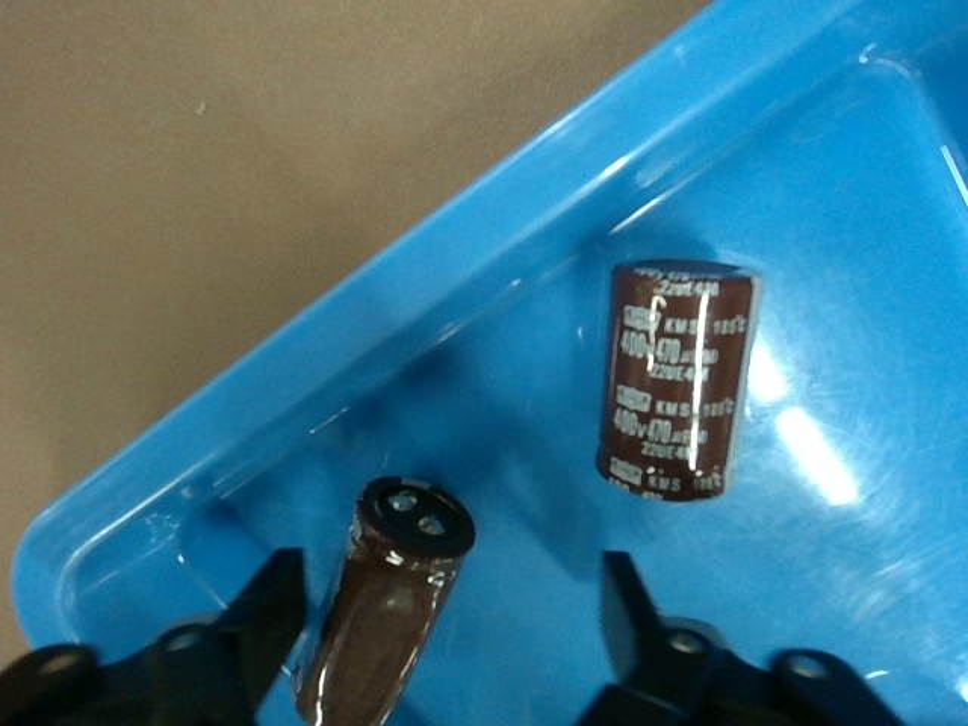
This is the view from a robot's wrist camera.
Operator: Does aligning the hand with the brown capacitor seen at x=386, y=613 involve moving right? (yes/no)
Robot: no
